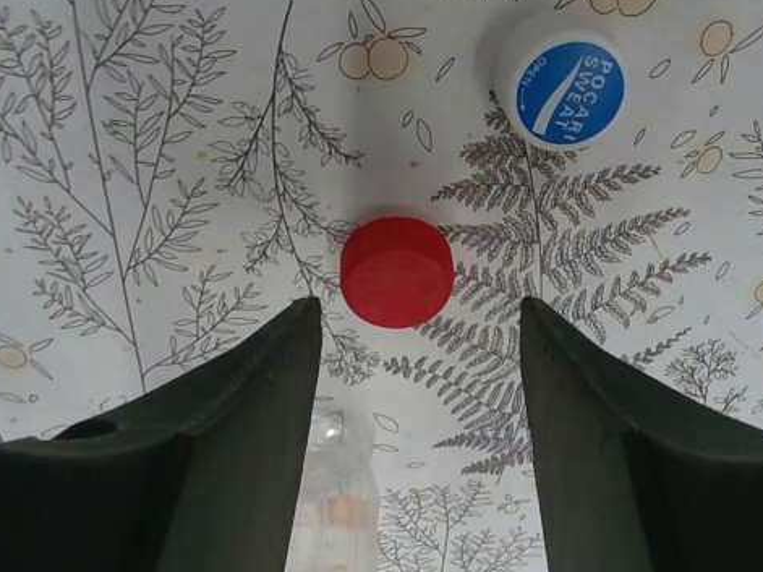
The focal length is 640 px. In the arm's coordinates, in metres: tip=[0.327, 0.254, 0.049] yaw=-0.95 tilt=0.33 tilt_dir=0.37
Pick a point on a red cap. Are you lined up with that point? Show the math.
Red cap: pixel (397, 261)
Spot straight below the gripper: (413, 261)
Error right in the image ≈ -0.004 m
Error up in the image ≈ 0.001 m
Image right, in the arm's axes = (cos(yaw), sin(yaw)) = (cos(-0.95), sin(-0.95)) = (0.582, -0.813)
Image up, in the arm's axes = (-sin(yaw), cos(yaw)) = (0.813, 0.582)
Move = error right × image right + error up × image up = -0.004 × (0.582, -0.813) + 0.001 × (0.813, 0.582) = (-0.002, 0.004) m
New position = tip + move = (0.327, 0.254) + (-0.002, 0.004) = (0.325, 0.258) m
Distance to move = √((-0.002)² + 0.004²) = 0.004 m
Lined up (within 0.02 m)? 0.004 < 0.02, so yes
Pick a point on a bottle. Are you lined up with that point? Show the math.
Bottle: pixel (559, 75)
Spot straight below the gripper: (413, 261)
Error right in the image ≈ 0.032 m
Error up in the image ≈ 0.050 m
Image right, in the arm's axes = (cos(yaw), sin(yaw)) = (cos(-0.95), sin(-0.95)) = (0.582, -0.813)
Image up, in the arm's axes = (-sin(yaw), cos(yaw)) = (0.813, 0.582)
Move = error right × image right + error up × image up = 0.032 × (0.582, -0.813) + 0.050 × (0.813, 0.582) = (0.059, 0.003) m
New position = tip + move = (0.327, 0.254) + (0.059, 0.003) = (0.386, 0.257) m
Distance to move = √(0.059² + 0.003²) = 0.059 m
Lined up (within 0.02 m)? 0.059 ≥ 0.02, so no
